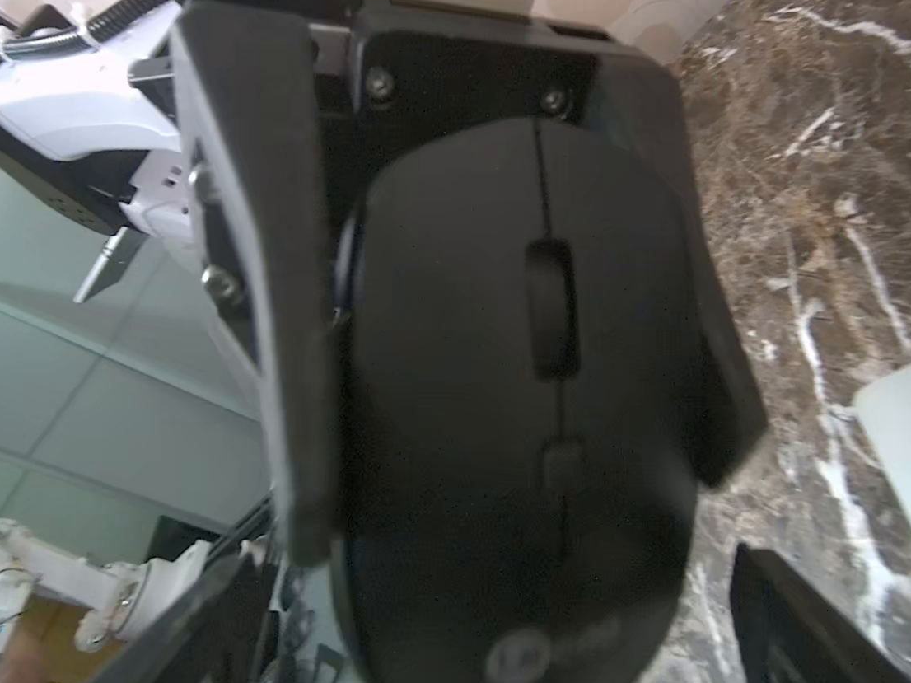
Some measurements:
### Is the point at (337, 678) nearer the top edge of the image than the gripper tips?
no

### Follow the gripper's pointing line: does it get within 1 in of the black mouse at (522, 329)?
no

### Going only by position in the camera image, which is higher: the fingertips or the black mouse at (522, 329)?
the black mouse at (522, 329)

